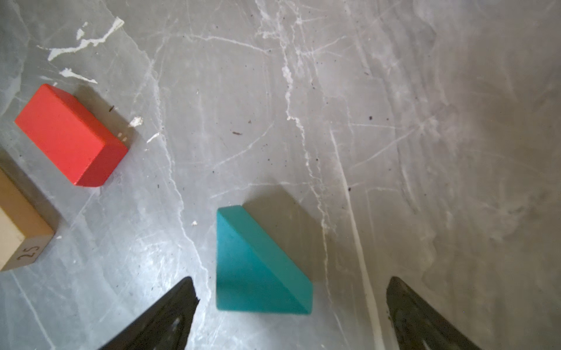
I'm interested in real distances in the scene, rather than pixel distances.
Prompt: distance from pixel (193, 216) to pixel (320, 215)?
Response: Looks like 3.0 in.

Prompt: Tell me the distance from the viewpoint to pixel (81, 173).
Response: It's roughly 4.5 in from the lens.

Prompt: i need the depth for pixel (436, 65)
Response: The depth is 4.7 in.

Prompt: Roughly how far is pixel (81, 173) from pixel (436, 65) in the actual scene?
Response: I get 8.6 in.

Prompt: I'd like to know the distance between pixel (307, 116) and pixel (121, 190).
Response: approx 5.1 in

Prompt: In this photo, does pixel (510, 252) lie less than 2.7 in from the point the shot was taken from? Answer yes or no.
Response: No

